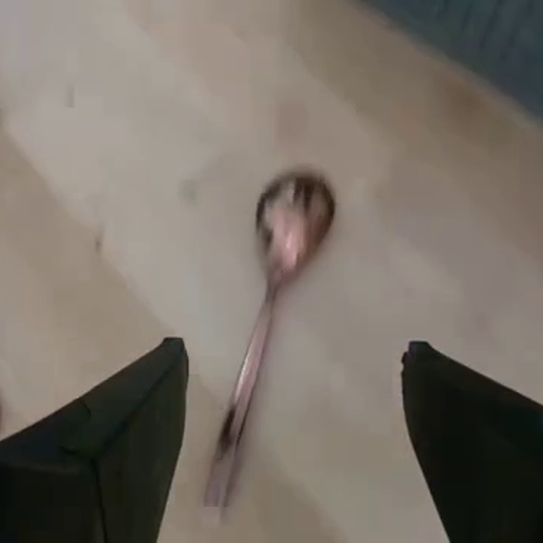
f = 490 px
lateral correction for the copper-coloured utensil handle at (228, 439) - Left.
Vertical fingertip aim correction toward the copper-coloured utensil handle (wrist cam) - Down.
estimated depth of the copper-coloured utensil handle - 20.9 centimetres.
